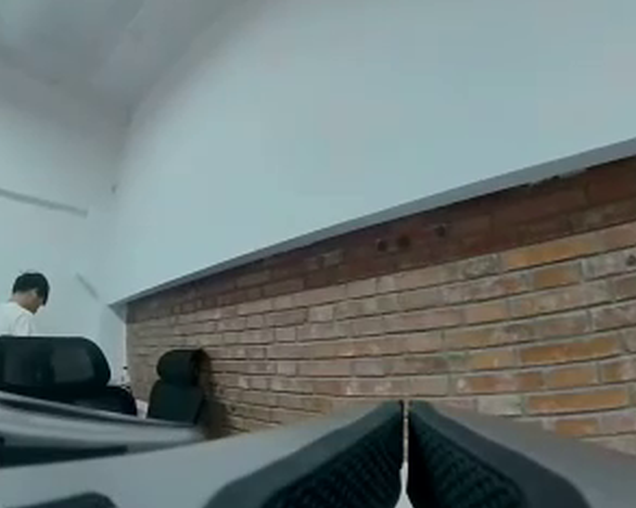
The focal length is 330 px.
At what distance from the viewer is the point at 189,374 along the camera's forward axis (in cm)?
144.2

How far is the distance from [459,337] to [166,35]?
9.017ft

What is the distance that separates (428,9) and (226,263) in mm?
1149

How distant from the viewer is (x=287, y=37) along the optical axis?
1299mm

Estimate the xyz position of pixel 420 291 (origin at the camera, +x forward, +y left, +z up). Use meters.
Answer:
(0.864, -0.276, -0.107)

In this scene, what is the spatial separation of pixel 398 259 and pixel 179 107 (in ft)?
6.030

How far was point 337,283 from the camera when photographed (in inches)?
42.32

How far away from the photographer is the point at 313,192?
100.7 centimetres

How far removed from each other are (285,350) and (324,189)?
60.3 cm

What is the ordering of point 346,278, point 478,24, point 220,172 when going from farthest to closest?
point 220,172, point 346,278, point 478,24

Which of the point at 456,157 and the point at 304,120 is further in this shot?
the point at 304,120

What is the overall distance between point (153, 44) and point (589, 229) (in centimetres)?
295.7

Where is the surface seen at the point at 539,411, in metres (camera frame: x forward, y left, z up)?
(0.599, -0.488, -0.377)

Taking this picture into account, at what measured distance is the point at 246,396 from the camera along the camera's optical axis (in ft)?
4.375

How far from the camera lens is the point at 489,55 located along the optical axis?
2.178 feet

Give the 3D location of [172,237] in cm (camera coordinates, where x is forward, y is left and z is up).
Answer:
(168.7, 74.3, 7.9)

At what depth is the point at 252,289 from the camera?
1.382m

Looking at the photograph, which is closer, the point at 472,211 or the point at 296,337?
the point at 472,211

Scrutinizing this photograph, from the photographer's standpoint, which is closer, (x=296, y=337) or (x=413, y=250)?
(x=413, y=250)

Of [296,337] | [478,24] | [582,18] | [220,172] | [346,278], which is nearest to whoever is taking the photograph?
[582,18]

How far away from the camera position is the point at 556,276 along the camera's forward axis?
0.618 meters

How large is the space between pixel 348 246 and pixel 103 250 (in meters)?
2.407

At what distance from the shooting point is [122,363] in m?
2.408
